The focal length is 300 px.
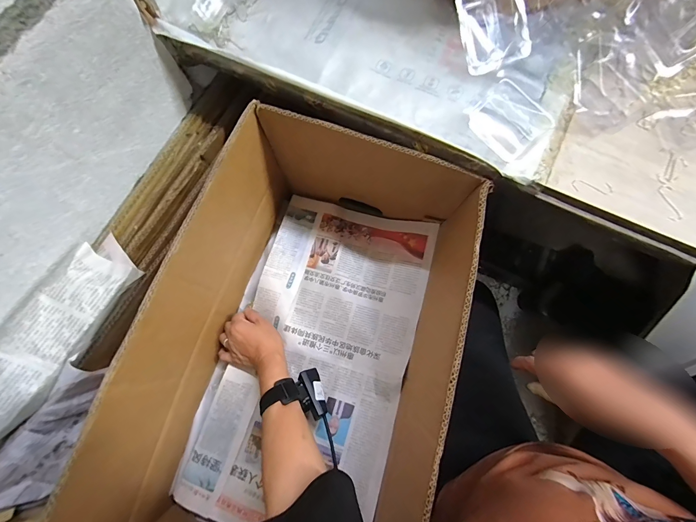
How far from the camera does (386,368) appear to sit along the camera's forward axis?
1.691 feet

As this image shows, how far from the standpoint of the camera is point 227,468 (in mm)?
474

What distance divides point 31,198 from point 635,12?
730 mm

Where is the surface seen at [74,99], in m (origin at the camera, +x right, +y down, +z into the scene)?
(-0.299, -0.176, 0.331)

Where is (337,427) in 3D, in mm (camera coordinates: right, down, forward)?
(-17, 265, 483)

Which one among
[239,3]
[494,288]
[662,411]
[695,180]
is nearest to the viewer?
[662,411]

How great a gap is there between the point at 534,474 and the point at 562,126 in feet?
1.23

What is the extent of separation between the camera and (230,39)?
1.281ft

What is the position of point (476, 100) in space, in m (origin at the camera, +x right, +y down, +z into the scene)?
(0.153, -0.191, 0.362)

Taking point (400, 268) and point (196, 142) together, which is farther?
point (400, 268)

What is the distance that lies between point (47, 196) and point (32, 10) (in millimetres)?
181

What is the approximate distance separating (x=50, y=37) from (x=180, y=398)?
449mm

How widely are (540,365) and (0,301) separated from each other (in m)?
0.64

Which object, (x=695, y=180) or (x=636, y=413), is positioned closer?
(x=636, y=413)

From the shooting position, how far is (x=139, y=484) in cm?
39.7

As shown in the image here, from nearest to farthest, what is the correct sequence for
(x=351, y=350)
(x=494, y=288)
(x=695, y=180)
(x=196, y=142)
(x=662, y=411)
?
(x=662, y=411)
(x=695, y=180)
(x=196, y=142)
(x=351, y=350)
(x=494, y=288)

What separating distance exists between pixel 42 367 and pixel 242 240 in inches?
10.94

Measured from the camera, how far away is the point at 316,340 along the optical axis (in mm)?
537

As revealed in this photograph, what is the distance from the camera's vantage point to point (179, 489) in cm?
46.9

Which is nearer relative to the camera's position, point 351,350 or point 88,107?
point 88,107

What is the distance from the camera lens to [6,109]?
0.28 meters

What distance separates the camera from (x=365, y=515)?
422 millimetres

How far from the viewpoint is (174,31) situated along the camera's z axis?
0.37 meters
